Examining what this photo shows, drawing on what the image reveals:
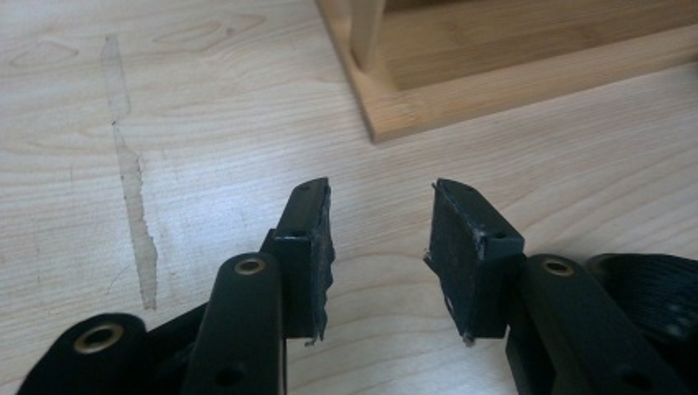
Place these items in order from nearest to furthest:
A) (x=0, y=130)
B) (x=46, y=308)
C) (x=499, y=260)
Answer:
(x=499, y=260) < (x=46, y=308) < (x=0, y=130)

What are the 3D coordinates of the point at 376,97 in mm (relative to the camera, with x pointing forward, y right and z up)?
(179, 13, 50)

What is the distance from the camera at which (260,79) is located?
0.189 metres

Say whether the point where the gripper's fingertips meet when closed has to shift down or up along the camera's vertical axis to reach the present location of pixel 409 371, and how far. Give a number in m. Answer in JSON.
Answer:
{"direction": "down", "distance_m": 0.062}

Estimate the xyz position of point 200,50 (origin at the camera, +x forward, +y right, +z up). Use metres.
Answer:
(0.193, -0.081, 0.080)

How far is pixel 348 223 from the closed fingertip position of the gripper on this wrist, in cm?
5.1

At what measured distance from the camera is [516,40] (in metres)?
0.209

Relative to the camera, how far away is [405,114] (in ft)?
0.580

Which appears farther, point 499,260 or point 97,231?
point 97,231

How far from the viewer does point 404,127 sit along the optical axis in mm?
174

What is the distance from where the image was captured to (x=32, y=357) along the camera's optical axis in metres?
0.133

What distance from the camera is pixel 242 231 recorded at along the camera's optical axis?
158 millimetres

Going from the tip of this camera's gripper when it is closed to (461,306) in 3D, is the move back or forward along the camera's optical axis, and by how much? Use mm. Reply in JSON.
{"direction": "back", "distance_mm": 30}

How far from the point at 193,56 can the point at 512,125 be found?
176mm

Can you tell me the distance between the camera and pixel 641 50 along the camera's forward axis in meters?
0.210

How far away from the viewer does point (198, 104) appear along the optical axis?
0.591ft

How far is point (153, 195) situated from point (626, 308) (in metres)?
0.188

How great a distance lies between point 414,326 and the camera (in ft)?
0.487

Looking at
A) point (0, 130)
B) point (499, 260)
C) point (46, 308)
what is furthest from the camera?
point (0, 130)

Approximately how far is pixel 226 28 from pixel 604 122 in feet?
0.715

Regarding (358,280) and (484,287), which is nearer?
(484,287)

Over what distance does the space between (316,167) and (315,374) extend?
3.55 inches

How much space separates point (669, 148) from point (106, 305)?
28.6 cm

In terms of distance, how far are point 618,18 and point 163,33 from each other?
274mm

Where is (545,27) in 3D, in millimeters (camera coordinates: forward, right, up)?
(216, 120, 104)

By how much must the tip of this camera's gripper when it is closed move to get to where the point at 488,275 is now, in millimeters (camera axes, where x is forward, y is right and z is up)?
(-37, 20, -9)

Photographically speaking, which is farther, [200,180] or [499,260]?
[200,180]
